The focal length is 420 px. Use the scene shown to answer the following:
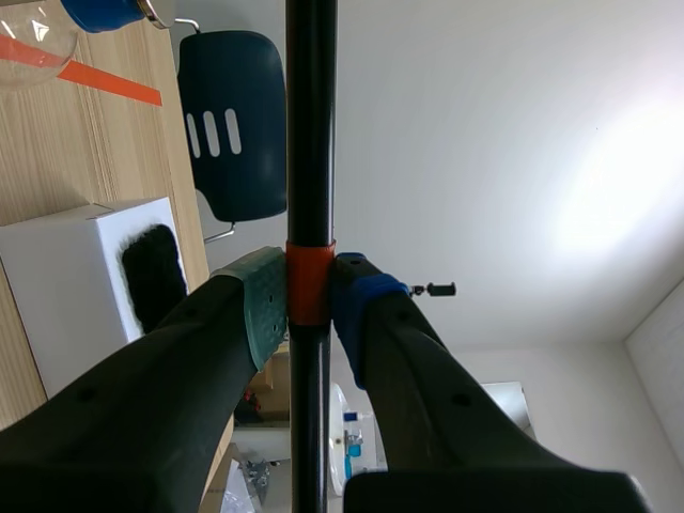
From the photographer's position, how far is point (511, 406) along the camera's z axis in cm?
243.7

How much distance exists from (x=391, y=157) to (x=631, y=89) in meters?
0.762

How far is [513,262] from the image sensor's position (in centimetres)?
192.5

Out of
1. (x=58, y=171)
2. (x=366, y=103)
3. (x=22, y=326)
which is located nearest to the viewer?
(x=22, y=326)

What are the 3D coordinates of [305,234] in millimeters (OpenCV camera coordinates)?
(-12, -5, 115)

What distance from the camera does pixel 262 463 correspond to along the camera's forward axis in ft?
7.562

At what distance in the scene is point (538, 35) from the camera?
3.767 ft

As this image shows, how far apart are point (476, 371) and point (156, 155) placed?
2467 millimetres

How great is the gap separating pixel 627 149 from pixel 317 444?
5.484 ft

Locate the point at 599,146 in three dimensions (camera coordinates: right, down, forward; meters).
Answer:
(0.860, -0.368, 1.423)

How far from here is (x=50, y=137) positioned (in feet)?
1.133

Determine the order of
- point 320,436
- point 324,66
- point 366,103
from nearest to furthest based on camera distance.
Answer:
point 324,66 < point 320,436 < point 366,103

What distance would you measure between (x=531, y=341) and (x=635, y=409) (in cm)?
63.6

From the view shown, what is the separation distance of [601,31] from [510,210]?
69.0 cm

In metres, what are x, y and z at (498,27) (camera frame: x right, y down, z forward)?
(0.411, -0.622, 1.135)

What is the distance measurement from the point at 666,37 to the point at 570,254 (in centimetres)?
95.2

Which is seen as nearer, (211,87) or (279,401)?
(211,87)

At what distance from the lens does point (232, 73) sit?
40.19 inches

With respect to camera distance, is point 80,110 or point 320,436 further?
point 80,110

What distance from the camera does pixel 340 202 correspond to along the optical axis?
165.4 centimetres

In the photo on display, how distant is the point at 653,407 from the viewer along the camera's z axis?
2.284 m

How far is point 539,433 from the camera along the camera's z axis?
2330 millimetres

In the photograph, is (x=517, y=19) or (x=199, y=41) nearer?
(x=199, y=41)
